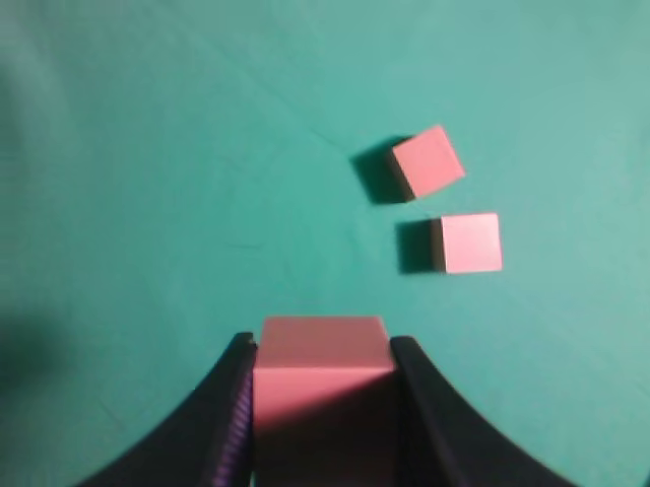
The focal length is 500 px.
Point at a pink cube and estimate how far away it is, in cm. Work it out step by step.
Position in the image: (465, 238)
Edge pixels: (433, 246), (499, 241)
Size in the image = sqrt((499 - 433)**2 + (246 - 241)**2) = 66 px
Physical size ~ 3.7 cm
Distance from the camera = focal length * physical size / size in the image = 500 * 3.7 / 66 = 28.0 cm
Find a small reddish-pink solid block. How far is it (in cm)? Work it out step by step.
Position in the image: (428, 164)
Edge pixels: (398, 176), (453, 150)
Size in the image = sqrt((453 - 398)**2 + (176 - 150)**2) = 61 px
Physical size ~ 3.2 cm
Distance from the camera = focal length * physical size / size in the image = 500 * 3.2 / 61 = 26.2 cm
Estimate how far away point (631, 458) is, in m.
0.302
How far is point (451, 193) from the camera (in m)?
0.299
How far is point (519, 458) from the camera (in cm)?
7.2
